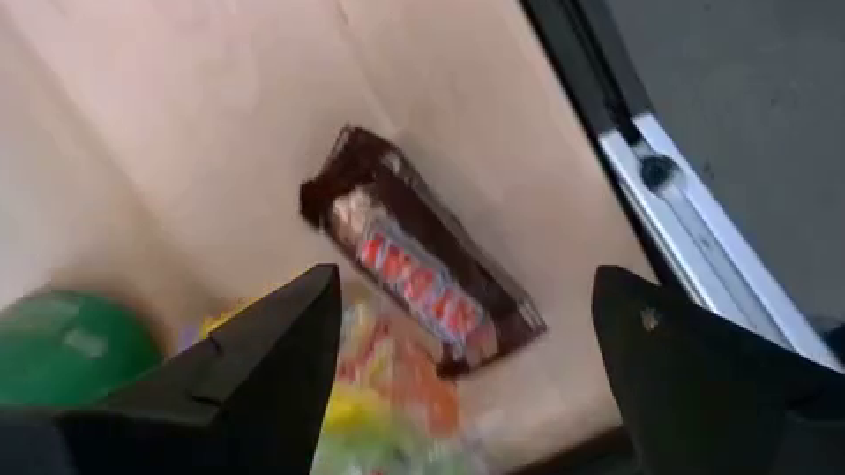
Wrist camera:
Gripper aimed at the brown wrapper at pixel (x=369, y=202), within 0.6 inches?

No

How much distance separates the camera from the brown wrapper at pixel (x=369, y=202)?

7.1 inches

